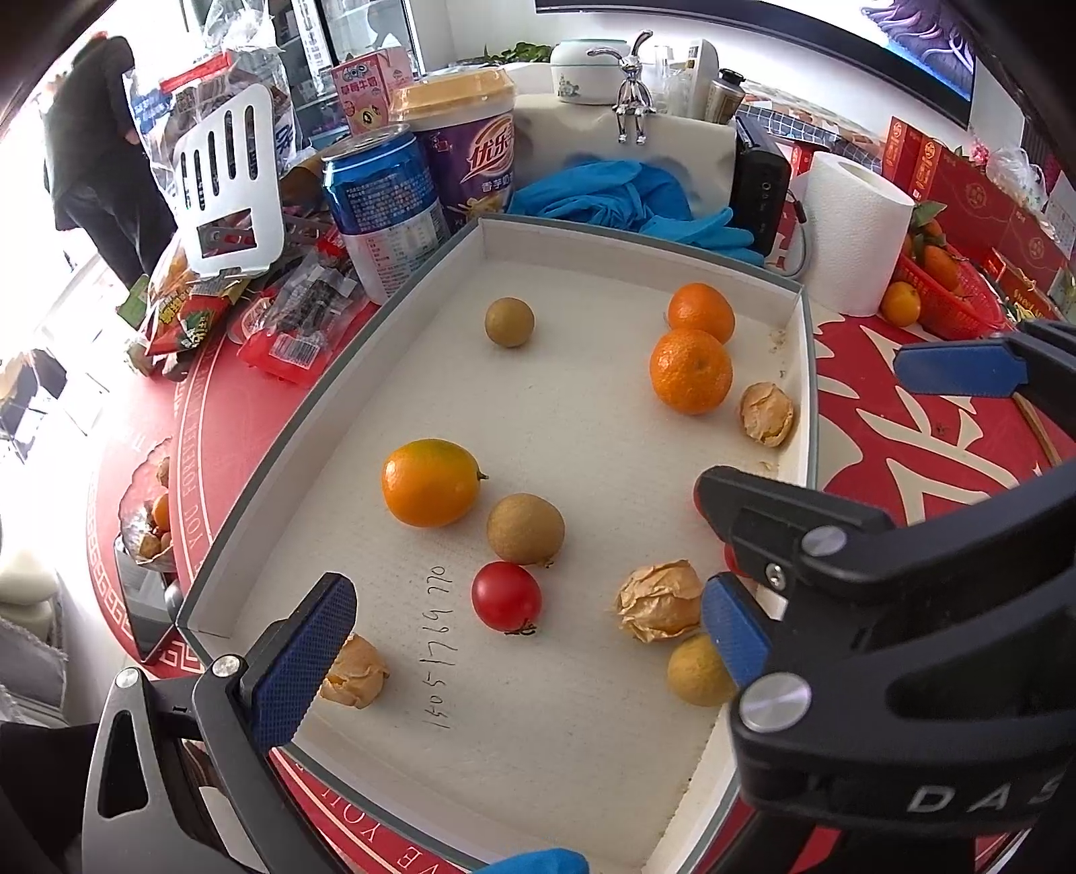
Operator: Can you estimate how wide the small red tomato @ (506,596) actually is? (in inches) Reply in plain English.
Robot: About 0.9 in across.
Operator: Looking at this photo, what's the depth of the tray @ (565,741)? (in inches) Reply in plain English.
Robot: It's 4.6 in away.
Operator: How far would I have to move to get from the small red tomato @ (506,596) to the tall paper roll @ (846,250) in a straight line? (in inches) Reply in plain English.
Robot: Straight line: 10.9 in.
